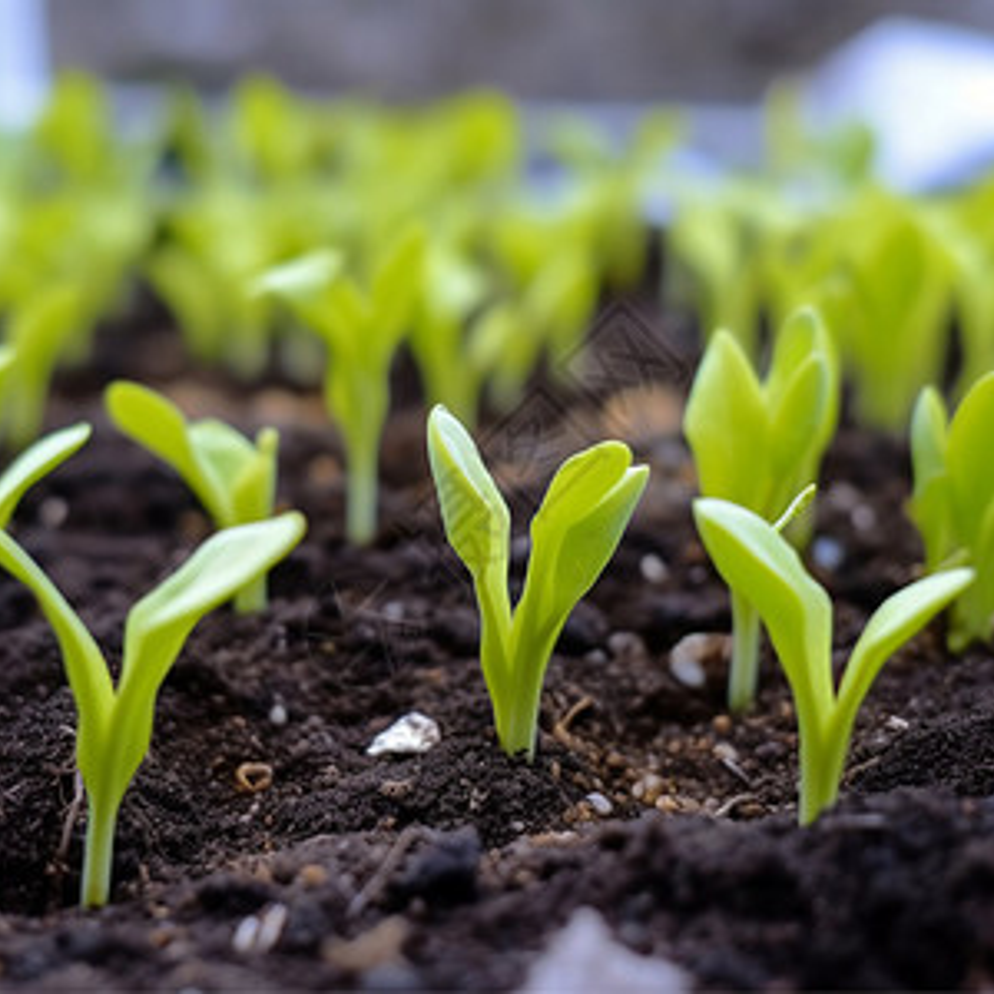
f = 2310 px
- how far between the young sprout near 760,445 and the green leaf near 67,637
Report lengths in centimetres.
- 9.1 cm
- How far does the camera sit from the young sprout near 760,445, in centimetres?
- 28.5 cm
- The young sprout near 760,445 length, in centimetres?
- 4.9 cm
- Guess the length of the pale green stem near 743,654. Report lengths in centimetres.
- 1.5 cm
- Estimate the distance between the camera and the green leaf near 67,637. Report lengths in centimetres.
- 24.2 cm
